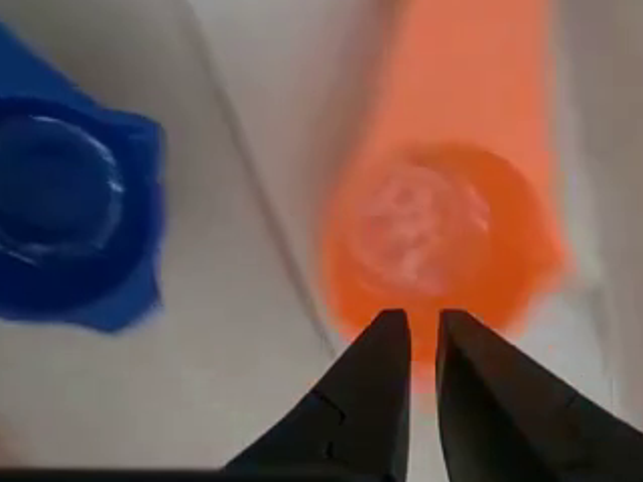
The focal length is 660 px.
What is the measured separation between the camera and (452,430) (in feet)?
0.32

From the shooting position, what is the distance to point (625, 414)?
23.7 centimetres

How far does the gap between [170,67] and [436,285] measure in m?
0.08

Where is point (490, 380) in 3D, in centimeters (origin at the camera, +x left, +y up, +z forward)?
(-2.1, -1.7, 8.0)

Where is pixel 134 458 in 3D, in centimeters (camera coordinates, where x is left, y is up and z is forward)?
(5.5, -6.4, 19.9)

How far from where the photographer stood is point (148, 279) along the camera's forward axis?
152 mm

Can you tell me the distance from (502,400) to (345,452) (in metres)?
0.02

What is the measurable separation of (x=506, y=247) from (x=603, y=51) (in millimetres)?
61

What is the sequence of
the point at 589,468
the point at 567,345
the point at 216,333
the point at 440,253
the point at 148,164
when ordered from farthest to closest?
the point at 567,345
the point at 216,333
the point at 440,253
the point at 148,164
the point at 589,468

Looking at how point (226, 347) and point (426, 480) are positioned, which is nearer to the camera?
point (226, 347)

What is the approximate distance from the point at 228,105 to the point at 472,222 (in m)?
0.07

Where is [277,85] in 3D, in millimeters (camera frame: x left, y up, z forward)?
(10, 38, 161)

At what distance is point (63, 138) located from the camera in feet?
0.48

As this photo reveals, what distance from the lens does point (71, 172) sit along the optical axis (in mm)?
151

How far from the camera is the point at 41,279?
0.497 ft

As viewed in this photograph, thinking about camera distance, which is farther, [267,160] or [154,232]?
[267,160]

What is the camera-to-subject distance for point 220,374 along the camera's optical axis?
19.3 cm

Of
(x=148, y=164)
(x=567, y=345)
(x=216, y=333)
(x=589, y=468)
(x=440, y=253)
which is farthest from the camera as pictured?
(x=567, y=345)

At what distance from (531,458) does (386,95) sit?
101 mm

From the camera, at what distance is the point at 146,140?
13.9 centimetres

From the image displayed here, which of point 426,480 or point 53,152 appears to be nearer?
point 53,152

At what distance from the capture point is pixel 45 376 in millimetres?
182

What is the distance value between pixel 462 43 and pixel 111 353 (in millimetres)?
122
